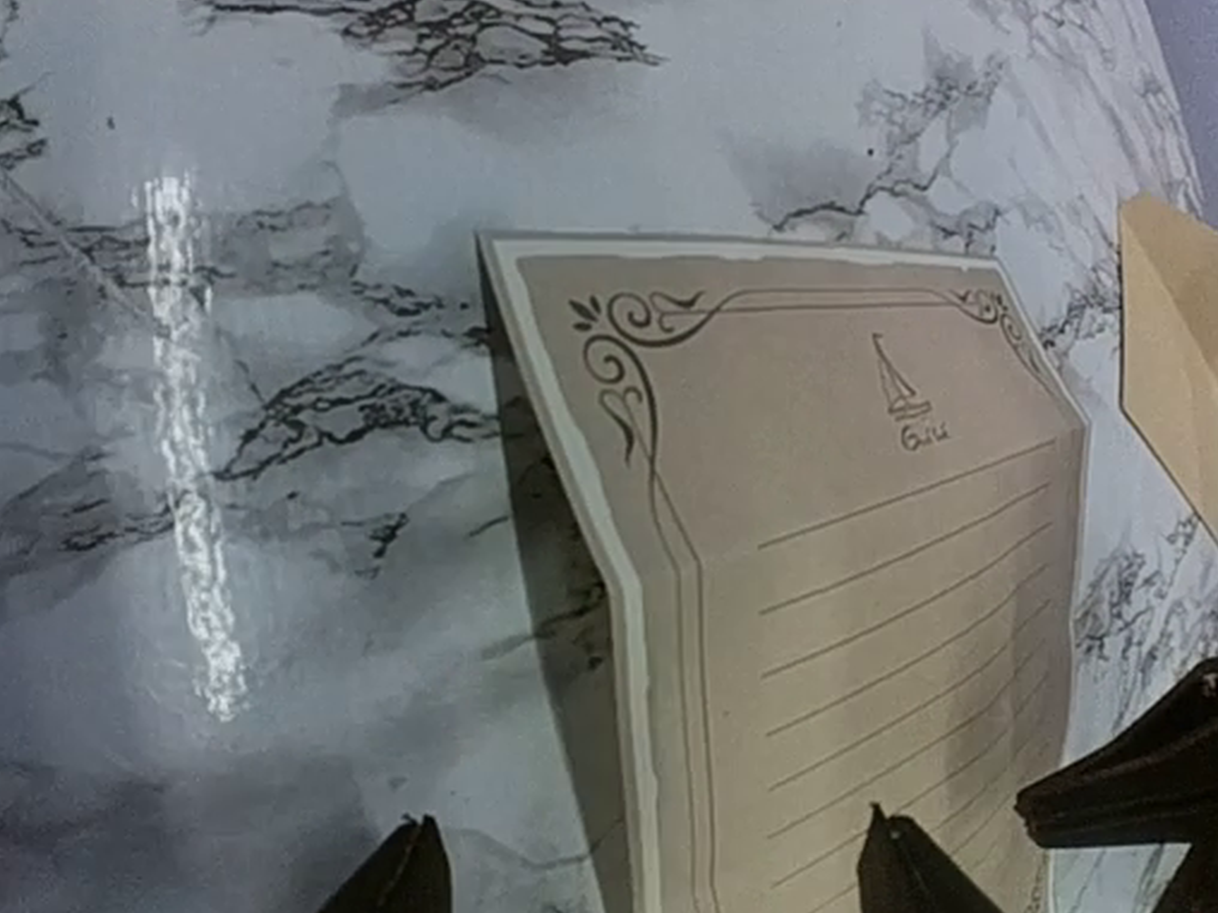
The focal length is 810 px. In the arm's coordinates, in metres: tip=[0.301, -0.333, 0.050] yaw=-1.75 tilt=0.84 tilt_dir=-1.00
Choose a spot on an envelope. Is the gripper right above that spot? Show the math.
Envelope: at (1185, 271)
Going straight down, the gripper lands at: (497, 785)
Gap right in the picture ≈ 0.403 m
Gap up in the picture ≈ 0.174 m
Picture right, in the arm's axes = (cos(yaw), sin(yaw)) = (cos(-1.75), sin(-1.75)) = (-0.178, -0.984)
Picture up, in the arm's axes = (-sin(yaw), cos(yaw)) = (0.984, -0.178)
Move = gap right * picture right + gap up * picture up = 0.403 * (-0.178, -0.984) + 0.174 * (0.984, -0.178) = (0.099, -0.428) m
Target = tip + move = (0.301, -0.333) + (0.099, -0.428) = (0.400, -0.761) m
Distance to move = sqrt(0.099^2 + (-0.428)^2) = 0.439 m
Lined up (within 0.02 m)? 0.439 >= 0.02, so no
